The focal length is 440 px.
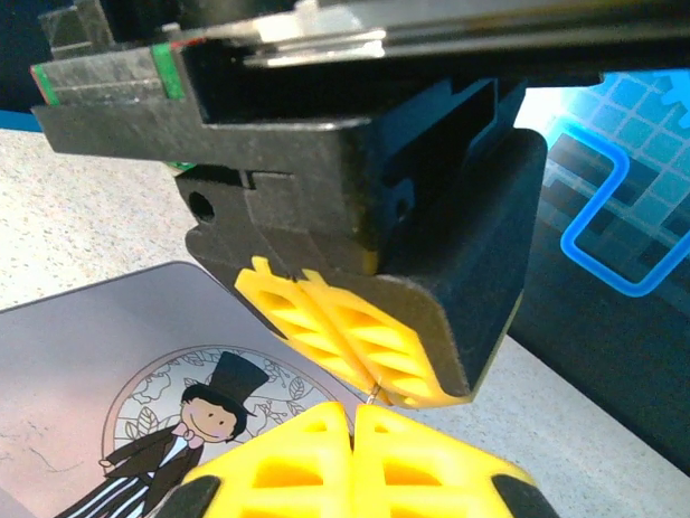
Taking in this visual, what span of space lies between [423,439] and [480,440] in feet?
1.277

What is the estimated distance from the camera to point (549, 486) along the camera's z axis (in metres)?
0.406

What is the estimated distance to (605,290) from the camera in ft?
1.975

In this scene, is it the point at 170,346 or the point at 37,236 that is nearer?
the point at 170,346

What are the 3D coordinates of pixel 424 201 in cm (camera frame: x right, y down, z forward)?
(1.2, -0.9, 6.8)

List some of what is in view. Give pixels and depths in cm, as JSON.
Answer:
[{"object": "key", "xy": [376, 389], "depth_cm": 10.1}]

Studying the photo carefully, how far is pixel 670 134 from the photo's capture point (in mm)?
544

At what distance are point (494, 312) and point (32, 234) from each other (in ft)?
1.326

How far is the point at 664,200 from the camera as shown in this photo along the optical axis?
1.821ft

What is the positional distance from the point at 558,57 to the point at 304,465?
6.7 centimetres

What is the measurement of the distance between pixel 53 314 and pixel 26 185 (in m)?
0.285

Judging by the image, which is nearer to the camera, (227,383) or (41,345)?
(41,345)

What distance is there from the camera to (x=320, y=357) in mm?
104

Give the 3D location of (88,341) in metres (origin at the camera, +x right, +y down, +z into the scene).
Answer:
(-0.117, 0.038, 0.199)

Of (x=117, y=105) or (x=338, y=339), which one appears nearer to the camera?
(x=117, y=105)

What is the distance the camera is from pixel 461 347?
0.067 metres

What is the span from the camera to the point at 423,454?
7.1 cm

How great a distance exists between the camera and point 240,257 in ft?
0.252
